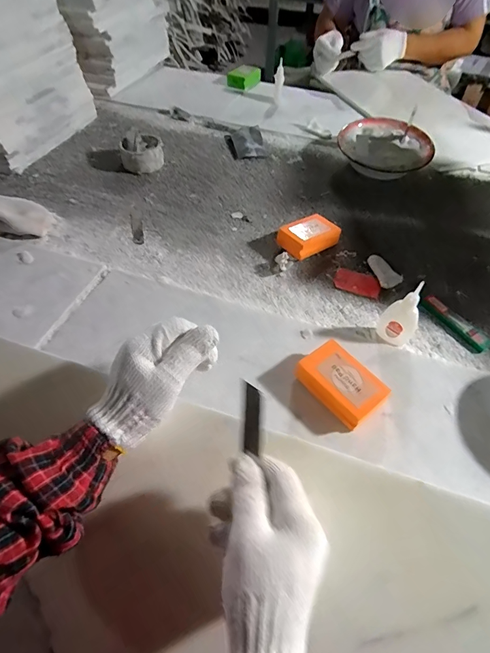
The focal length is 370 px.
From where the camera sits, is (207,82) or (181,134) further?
(207,82)

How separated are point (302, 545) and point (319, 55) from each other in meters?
1.196

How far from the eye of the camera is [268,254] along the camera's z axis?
607 millimetres

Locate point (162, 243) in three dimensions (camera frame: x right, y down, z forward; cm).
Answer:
(-13.8, -13.9, 62.1)

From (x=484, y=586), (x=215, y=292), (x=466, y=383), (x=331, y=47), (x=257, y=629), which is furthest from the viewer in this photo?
(x=331, y=47)

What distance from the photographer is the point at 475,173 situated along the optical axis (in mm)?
784

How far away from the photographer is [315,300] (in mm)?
547

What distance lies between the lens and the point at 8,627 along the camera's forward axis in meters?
0.319

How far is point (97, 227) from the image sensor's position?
0.640 metres

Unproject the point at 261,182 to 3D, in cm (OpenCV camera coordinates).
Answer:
(3.4, -29.0, 74.9)

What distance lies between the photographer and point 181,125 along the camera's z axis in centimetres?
87.5

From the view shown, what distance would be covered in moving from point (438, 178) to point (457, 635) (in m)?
0.769

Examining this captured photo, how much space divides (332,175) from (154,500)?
68.5 centimetres

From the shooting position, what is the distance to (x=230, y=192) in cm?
71.6

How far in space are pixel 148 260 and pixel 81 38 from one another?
2.054 feet

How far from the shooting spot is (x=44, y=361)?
39.4 centimetres

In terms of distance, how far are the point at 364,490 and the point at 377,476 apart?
0.057 feet

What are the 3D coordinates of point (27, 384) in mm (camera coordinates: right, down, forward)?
(-225, 61, 383)

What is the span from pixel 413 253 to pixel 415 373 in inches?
9.66

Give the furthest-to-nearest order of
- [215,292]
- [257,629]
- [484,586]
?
[215,292]
[484,586]
[257,629]

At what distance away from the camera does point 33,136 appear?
2.493ft

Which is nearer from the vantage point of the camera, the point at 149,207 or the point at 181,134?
the point at 149,207

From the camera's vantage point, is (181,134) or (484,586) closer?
(484,586)
